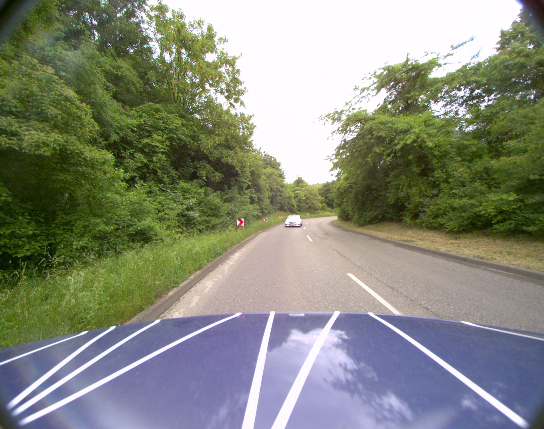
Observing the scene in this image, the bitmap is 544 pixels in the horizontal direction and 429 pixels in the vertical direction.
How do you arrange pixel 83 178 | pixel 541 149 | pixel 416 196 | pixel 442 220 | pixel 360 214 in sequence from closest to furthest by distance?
pixel 83 178 → pixel 541 149 → pixel 442 220 → pixel 416 196 → pixel 360 214

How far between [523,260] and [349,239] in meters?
6.68

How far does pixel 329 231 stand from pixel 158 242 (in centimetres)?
1327

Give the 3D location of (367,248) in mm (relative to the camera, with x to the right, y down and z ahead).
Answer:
(4317, 1442, 8741)

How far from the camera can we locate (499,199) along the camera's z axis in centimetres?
672

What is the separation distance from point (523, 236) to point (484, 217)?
1.12 m

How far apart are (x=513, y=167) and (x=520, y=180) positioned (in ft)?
1.41

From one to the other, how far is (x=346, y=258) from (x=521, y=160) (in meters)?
6.44

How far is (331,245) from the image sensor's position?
965cm

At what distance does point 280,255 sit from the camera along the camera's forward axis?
762 cm

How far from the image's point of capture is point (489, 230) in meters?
7.21

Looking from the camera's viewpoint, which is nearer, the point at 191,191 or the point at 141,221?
the point at 141,221

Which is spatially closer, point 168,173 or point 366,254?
point 366,254

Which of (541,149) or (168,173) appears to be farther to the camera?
(168,173)

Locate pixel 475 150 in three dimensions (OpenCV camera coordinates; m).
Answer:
(9.43, -3.08, 8.89)

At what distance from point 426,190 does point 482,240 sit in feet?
12.0

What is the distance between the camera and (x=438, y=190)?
31.9ft

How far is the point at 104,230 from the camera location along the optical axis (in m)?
4.60

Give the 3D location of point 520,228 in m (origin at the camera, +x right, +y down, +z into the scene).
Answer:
(7.84, 0.38, 6.05)

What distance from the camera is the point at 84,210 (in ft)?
14.3

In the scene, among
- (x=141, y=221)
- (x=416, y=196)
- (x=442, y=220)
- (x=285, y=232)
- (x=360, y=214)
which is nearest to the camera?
(x=141, y=221)

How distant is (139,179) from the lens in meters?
8.74

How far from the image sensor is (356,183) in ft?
57.4
